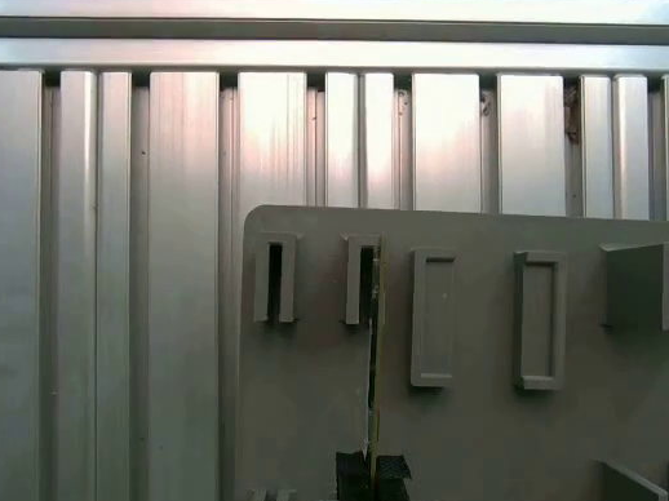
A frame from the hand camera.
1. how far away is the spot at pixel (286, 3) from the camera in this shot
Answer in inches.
9.4in
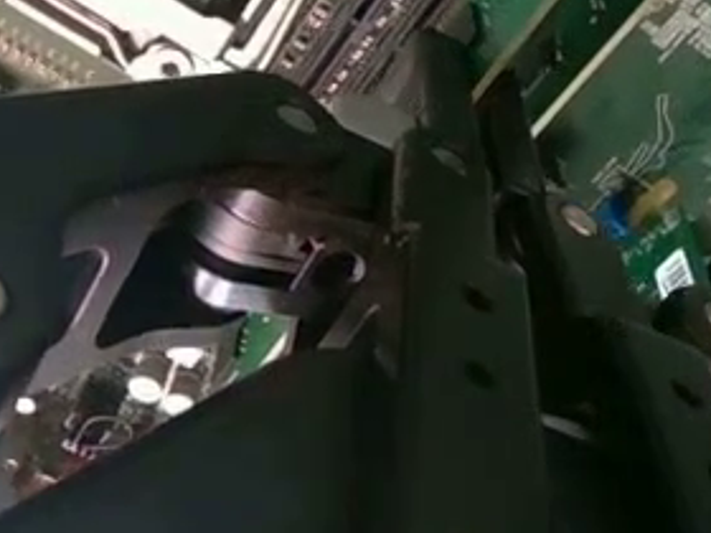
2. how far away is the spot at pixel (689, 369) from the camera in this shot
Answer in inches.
4.0in
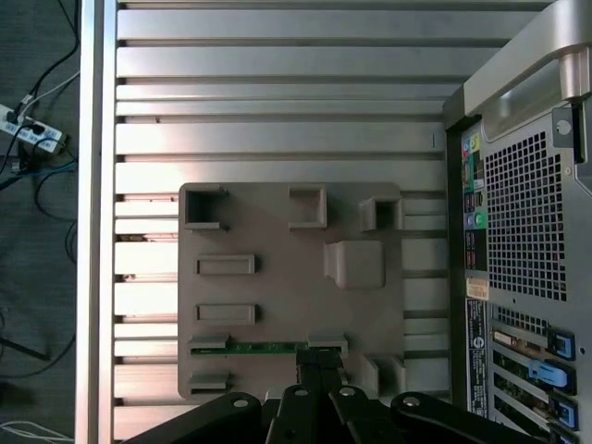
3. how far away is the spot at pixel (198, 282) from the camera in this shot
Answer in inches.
13.8in
